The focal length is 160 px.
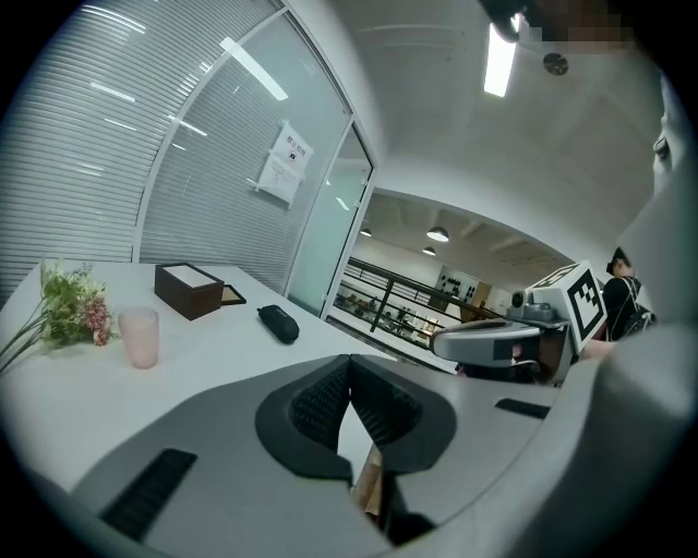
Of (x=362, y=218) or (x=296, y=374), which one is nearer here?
(x=296, y=374)

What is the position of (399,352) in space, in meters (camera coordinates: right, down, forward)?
(0.727, 1.056, 2.095)

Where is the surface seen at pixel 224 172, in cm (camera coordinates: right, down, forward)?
(-61.3, -51.9, 63.0)

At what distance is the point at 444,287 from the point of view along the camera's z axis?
12.707ft

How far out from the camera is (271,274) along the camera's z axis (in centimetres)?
121.4

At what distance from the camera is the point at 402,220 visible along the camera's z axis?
3.963 meters

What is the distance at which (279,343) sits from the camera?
422mm

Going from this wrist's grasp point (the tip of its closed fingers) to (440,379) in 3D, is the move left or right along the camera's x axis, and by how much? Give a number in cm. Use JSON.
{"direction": "right", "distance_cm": 3.3}

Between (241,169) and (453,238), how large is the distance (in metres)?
4.454

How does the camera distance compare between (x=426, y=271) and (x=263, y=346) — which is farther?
(x=426, y=271)

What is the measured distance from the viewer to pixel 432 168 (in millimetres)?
2035

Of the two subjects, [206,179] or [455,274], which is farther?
[455,274]

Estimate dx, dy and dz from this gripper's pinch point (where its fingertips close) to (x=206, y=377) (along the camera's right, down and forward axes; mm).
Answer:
(-270, 137, 113)

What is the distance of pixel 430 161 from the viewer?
2041mm

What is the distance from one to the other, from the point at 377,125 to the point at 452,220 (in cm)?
306.4

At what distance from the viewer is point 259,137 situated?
26.99 inches

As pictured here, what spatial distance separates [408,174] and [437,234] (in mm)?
1825

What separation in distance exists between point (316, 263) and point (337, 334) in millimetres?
1451

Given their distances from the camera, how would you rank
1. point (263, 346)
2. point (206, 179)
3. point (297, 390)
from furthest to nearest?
1. point (206, 179)
2. point (263, 346)
3. point (297, 390)

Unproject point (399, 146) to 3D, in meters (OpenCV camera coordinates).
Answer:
(0.865, -2.130, 2.223)

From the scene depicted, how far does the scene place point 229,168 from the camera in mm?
643

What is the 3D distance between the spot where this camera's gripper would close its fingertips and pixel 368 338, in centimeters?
240.0

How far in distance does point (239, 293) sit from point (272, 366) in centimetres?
37.9

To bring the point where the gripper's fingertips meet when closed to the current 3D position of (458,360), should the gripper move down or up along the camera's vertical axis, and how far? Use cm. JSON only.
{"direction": "down", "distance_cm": 2.6}

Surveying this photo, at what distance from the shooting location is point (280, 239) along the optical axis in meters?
1.178

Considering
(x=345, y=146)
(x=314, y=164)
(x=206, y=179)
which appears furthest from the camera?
(x=345, y=146)

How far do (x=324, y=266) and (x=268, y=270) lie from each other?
994 mm
